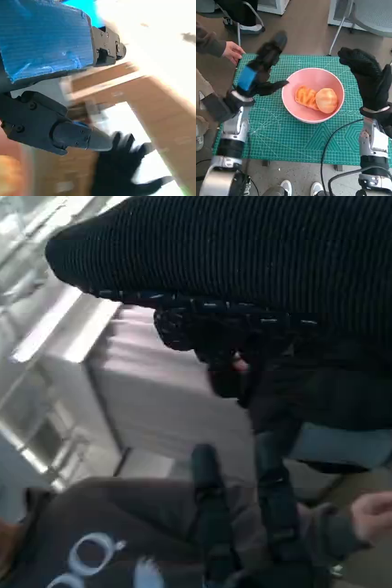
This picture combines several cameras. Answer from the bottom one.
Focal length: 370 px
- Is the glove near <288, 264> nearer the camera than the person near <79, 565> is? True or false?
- True
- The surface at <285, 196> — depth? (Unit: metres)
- Estimated at 0.078m.
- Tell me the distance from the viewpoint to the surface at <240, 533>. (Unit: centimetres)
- 56.6cm or so.
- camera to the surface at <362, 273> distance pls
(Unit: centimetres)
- Roughly 7.3cm from the viewpoint.
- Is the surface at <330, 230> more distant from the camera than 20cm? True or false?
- False
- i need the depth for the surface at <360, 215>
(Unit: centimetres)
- The surface at <360, 215> sits about 7.1cm away.
